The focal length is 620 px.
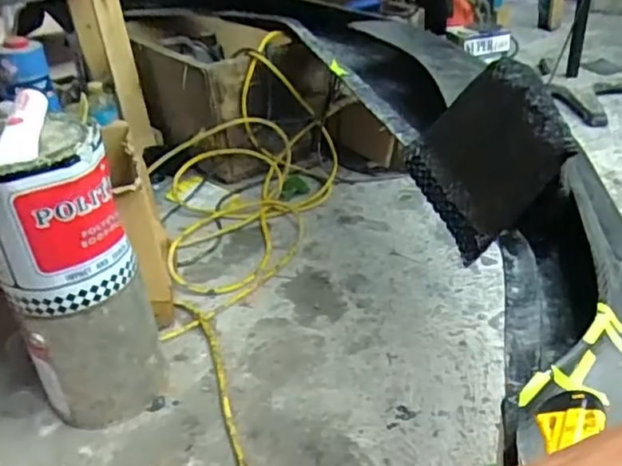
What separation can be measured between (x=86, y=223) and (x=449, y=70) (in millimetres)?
574

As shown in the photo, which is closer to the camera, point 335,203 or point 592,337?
point 592,337

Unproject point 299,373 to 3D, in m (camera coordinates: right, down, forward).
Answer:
(-0.017, 0.218, 0.971)

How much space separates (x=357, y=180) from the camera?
147.2cm

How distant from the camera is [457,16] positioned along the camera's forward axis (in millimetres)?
1748

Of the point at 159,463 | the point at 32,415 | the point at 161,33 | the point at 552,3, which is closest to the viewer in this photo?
the point at 159,463

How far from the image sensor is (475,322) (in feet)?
3.339

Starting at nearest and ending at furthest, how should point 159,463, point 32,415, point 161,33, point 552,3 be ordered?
1. point 159,463
2. point 32,415
3. point 161,33
4. point 552,3

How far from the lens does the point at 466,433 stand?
83.6 centimetres

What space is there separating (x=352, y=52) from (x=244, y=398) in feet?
2.499

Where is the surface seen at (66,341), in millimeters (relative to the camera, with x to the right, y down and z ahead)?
(-310, 138, 834)

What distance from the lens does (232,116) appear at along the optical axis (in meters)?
1.400

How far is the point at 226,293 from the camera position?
3.792ft

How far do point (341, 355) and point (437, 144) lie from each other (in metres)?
0.390

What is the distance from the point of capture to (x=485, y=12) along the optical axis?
1993 mm

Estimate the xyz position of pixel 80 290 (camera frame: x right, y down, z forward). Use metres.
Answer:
(-0.283, 0.070, 0.802)

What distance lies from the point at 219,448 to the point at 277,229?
0.546m

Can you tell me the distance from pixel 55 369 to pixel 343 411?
0.393 m

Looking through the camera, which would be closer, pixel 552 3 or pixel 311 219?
pixel 311 219

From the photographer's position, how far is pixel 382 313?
1.066 metres

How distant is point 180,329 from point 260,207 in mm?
384

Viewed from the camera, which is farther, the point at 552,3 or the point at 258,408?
the point at 552,3

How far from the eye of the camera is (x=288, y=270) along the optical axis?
1194 mm
